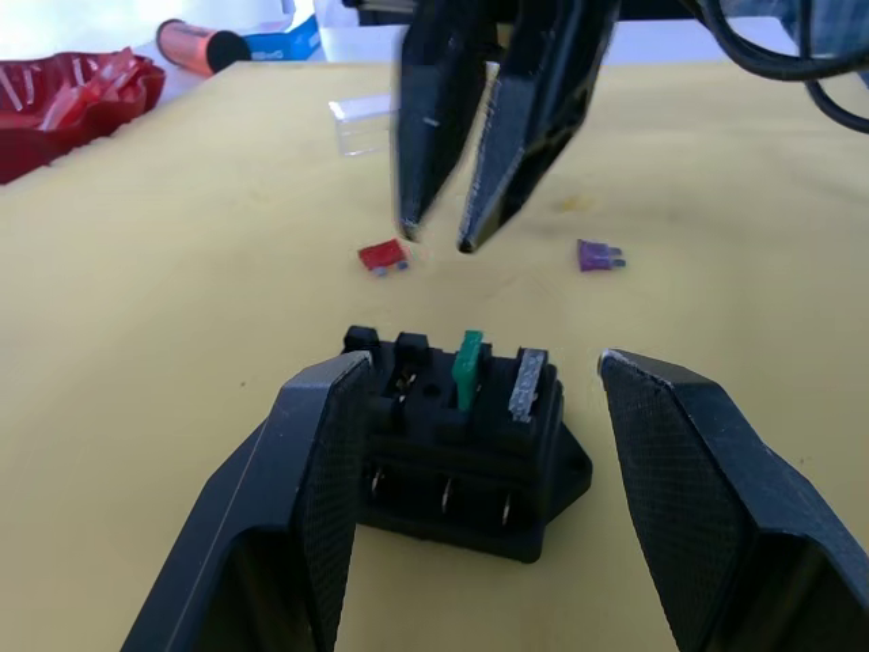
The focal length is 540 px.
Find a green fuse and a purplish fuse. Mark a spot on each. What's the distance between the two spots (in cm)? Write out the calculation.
Green fuse: pixel (469, 371), depth ~ 12.9 cm
Purplish fuse: pixel (596, 254), depth ~ 22.8 cm
Offset in the image plane ~ 7.4 cm
Depth offset = 22.8 - 12.9 = 9.9 cm
Straight-line distance = sqrt(offset in the image plane**2 + depth offset**2) = sqrt(7.4**2 + 9.9**2) = 12.4 cm
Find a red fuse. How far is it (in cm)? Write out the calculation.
Pixel: (383, 254)
Opposite edges: (364, 264), (407, 251)
Apparent span = sqrt((407 - 364)**2 + (264 - 251)**2) = 45 px
True span ~ 2.0 cm
Depth = focal length * true span / apparent span = 540 * 2.0 / 45 = 24.0 cm
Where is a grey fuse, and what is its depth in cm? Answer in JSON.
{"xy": [528, 386], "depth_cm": 12.9}
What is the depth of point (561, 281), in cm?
21.9
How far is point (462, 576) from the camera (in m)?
0.132
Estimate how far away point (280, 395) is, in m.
0.073
